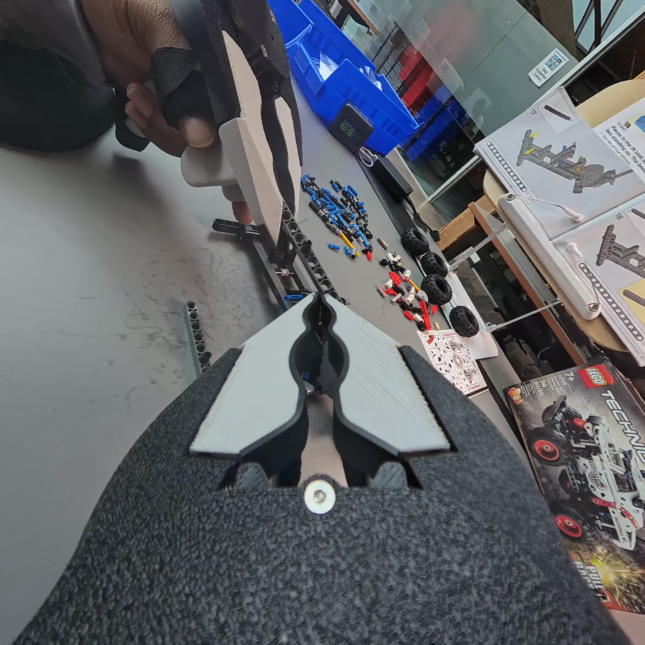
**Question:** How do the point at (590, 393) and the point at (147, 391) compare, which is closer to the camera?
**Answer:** Between the point at (590, 393) and the point at (147, 391), the one closer to the camera is the point at (147, 391).

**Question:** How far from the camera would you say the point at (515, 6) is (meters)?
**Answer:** The point at (515, 6) lies at roughly 3.107 metres from the camera.

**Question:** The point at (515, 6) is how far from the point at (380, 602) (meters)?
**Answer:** The segment joining the point at (380, 602) and the point at (515, 6) has a length of 5.270 metres.

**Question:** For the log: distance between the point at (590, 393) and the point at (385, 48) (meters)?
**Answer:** The estimated distance from the point at (385, 48) to the point at (590, 393) is 6.005 metres.

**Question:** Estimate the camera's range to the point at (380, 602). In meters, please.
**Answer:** By my estimate, the point at (380, 602) is 0.040 metres from the camera.

